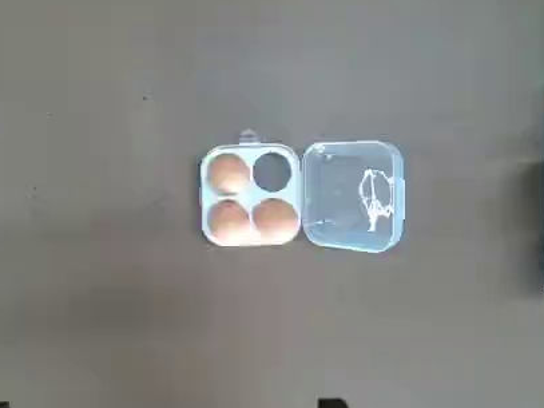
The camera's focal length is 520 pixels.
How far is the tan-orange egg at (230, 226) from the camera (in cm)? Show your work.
Physical span ~ 4.5 cm
Endpoints: (230, 201), (230, 245)
Apparent span = 245 - 201 = 44 px
Distance = focal length * physical span / apparent span = 520 * 4.5 / 44 = 53.2 cm
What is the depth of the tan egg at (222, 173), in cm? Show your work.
Physical span ~ 4.2 cm
Endpoints: (207, 173), (249, 173)
Apparent span = 249 - 207 = 42 px
Distance = focal length * physical span / apparent span = 520 * 4.2 / 42 = 52.0 cm
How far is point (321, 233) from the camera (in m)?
0.540
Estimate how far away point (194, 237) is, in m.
0.575
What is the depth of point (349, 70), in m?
0.548
